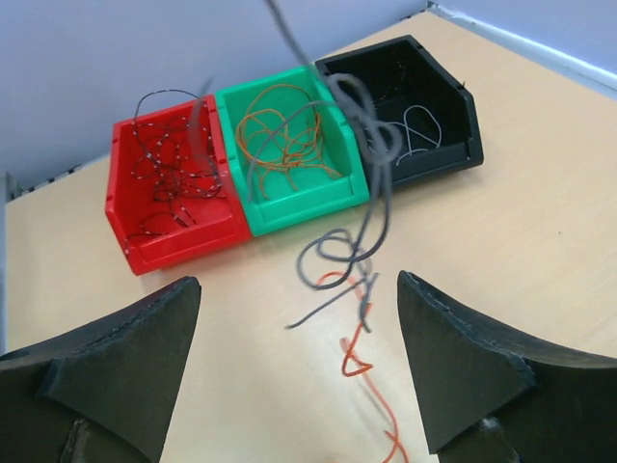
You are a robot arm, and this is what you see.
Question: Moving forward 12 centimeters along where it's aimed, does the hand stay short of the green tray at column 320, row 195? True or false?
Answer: True.

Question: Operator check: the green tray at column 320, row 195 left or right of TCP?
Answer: Right!

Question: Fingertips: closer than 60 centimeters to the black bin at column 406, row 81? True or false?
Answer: True.

